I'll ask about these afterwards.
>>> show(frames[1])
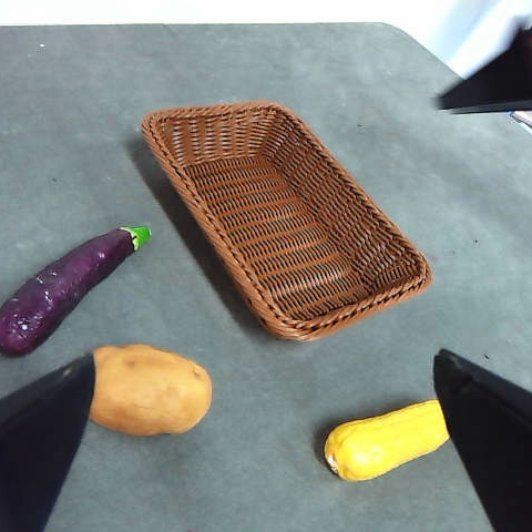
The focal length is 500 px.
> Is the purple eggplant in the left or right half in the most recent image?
left
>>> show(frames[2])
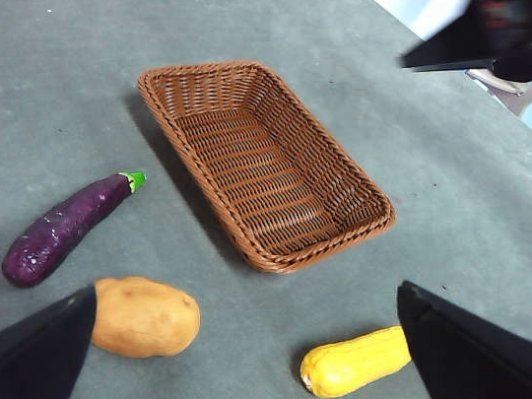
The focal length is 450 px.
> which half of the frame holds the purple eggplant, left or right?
left
